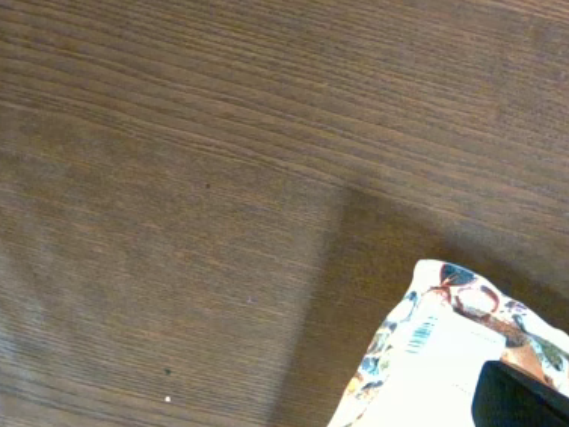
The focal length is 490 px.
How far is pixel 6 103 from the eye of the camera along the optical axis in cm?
24.3

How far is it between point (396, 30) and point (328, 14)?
0.04 m

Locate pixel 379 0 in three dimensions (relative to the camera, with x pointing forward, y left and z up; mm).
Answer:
(247, -46, 105)

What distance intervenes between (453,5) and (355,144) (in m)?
0.08

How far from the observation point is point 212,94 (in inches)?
9.78

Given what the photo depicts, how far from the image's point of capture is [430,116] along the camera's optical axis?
25.6 cm

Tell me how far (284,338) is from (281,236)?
57 millimetres

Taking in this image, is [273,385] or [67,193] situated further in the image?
[273,385]

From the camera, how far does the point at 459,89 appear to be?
0.837 ft

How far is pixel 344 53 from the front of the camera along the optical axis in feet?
0.82

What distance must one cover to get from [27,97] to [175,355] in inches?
6.28

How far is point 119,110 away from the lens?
24.7 cm

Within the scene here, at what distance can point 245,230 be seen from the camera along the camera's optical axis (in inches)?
10.21

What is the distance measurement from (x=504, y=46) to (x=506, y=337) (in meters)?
0.14

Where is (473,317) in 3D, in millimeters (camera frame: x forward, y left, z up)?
(251, -93, -52)

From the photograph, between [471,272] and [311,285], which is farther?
[311,285]

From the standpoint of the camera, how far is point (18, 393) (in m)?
0.27

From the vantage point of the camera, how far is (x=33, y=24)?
0.783 ft

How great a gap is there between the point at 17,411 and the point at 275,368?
0.500 feet

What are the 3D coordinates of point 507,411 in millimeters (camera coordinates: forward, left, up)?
(89, -39, -34)
